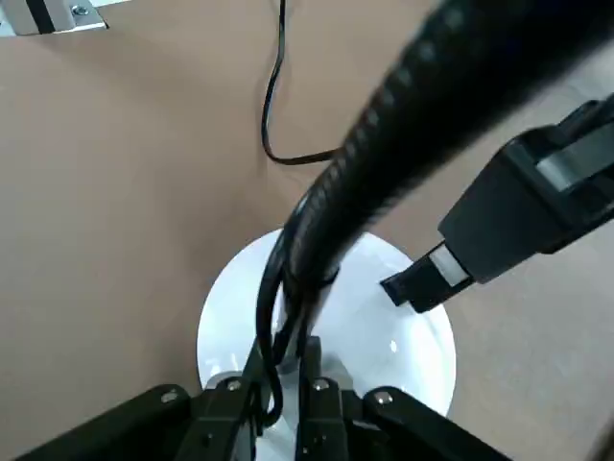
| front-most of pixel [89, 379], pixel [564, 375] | pixel [89, 379] |
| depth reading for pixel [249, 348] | 19cm |
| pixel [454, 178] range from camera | 30cm |
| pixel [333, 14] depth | 37cm |
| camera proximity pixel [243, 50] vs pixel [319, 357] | pixel [319, 357] |
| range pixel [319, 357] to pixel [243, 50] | 28cm |
